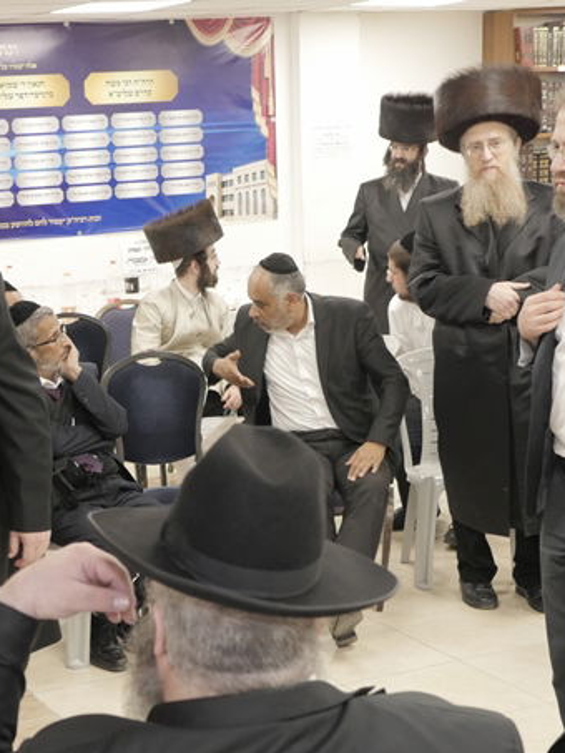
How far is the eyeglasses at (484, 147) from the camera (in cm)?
500.0
